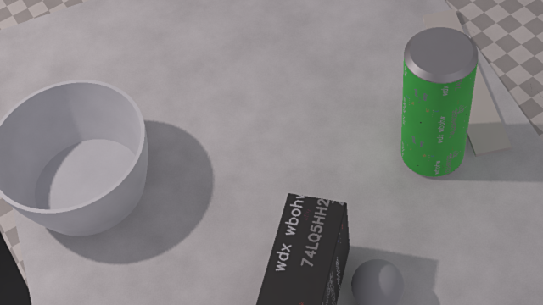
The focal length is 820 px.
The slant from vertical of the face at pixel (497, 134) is 90 deg.
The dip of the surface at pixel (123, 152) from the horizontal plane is 1 deg.
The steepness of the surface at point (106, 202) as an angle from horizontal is 82 deg.
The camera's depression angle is 55 deg.
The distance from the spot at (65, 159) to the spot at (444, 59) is 0.352 m.
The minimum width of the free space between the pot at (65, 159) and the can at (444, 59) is 0.208 m.
